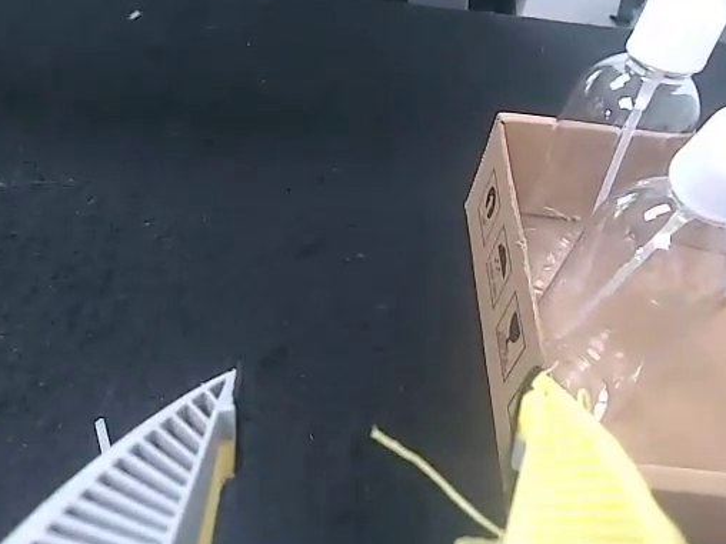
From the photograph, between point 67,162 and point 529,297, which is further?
point 67,162

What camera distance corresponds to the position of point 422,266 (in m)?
0.274

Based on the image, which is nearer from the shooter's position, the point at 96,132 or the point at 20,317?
the point at 20,317

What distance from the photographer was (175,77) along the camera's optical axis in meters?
0.331

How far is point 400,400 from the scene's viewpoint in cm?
23.4

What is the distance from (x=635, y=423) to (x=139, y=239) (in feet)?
0.661

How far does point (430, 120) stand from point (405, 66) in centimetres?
4.7

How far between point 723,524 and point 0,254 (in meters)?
0.259

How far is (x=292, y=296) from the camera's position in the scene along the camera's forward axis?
25.5 centimetres

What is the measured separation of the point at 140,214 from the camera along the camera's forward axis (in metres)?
0.270

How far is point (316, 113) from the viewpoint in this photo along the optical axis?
32.7 cm

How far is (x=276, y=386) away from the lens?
0.230m

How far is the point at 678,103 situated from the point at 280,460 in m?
0.171

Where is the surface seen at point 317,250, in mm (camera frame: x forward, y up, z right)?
(271, 9, -19)

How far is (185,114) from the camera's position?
1.028 feet

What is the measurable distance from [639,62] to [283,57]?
0.202m

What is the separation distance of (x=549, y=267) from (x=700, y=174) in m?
0.123

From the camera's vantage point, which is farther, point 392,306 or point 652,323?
point 392,306

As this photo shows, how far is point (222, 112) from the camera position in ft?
1.043

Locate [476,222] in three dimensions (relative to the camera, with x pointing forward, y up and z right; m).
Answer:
(0.280, 0.021, 0.048)

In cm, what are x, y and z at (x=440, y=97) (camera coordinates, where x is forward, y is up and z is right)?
(34.9, 9.3, 4.1)
